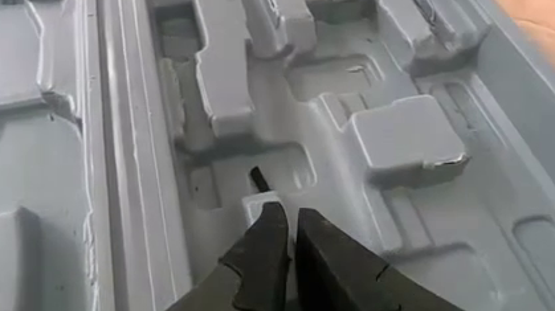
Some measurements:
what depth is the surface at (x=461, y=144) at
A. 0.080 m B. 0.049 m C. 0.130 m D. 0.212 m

C

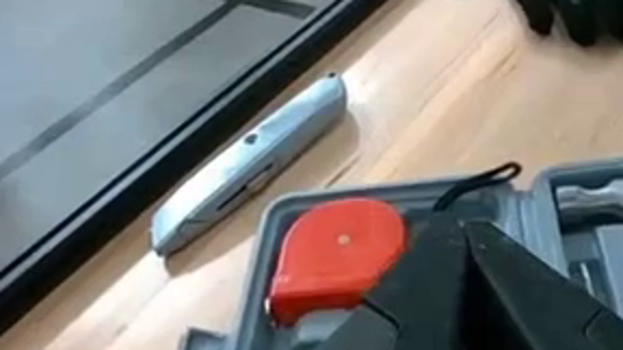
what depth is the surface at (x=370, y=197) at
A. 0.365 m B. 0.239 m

A

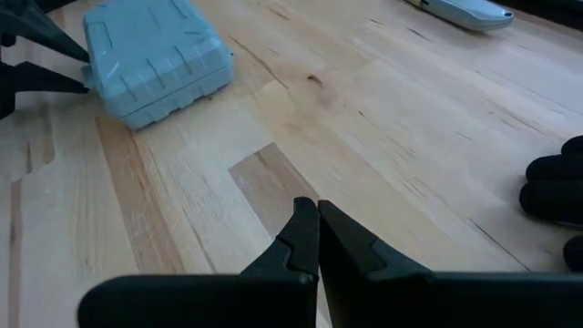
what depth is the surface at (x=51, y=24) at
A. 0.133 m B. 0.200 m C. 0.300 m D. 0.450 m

C

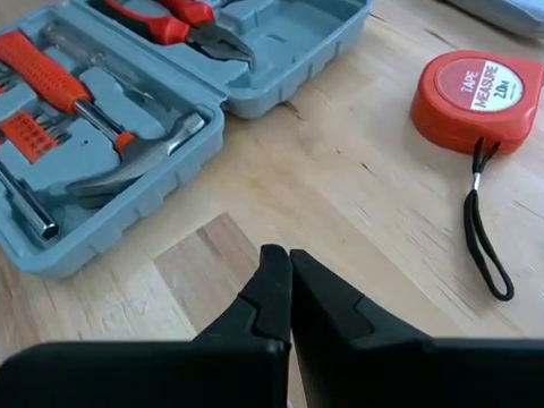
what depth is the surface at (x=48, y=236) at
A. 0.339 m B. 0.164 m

B

